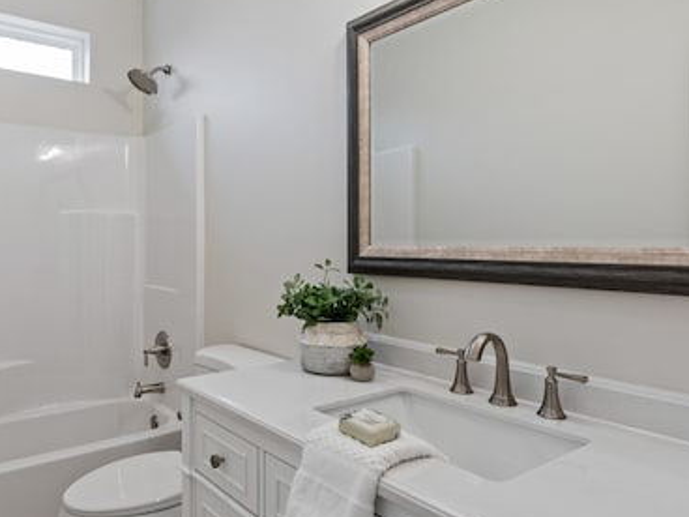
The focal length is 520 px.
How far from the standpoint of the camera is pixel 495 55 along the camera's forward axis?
4.17ft

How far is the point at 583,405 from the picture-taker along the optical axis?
1123 millimetres

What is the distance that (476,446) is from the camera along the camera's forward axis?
1.17 metres

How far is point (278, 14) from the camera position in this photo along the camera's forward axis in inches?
72.5

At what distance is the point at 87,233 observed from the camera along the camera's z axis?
8.46 feet

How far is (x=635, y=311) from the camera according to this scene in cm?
107

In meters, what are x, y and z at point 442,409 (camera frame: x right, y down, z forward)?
(0.21, 0.34, 1.24)

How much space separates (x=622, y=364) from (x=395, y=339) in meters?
0.54

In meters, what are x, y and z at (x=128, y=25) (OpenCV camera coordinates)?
(-1.21, -1.30, 2.75)

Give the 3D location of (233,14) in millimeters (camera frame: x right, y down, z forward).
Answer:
(-458, -988, 2061)

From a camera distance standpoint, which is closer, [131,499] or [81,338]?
[131,499]

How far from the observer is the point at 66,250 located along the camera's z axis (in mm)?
2518

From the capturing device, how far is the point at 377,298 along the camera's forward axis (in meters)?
1.46

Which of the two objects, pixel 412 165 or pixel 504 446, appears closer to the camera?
pixel 504 446

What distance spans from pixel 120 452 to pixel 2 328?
0.88 m

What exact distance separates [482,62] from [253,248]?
1047 mm

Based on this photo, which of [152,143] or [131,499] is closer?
[131,499]

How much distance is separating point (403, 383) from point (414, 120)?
2.22 ft

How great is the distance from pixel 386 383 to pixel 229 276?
98 centimetres

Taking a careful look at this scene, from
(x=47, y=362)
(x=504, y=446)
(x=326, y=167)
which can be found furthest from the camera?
(x=47, y=362)

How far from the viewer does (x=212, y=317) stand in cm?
222

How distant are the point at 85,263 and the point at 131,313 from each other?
367mm

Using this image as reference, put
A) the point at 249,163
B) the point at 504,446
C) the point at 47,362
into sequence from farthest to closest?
the point at 47,362 → the point at 249,163 → the point at 504,446
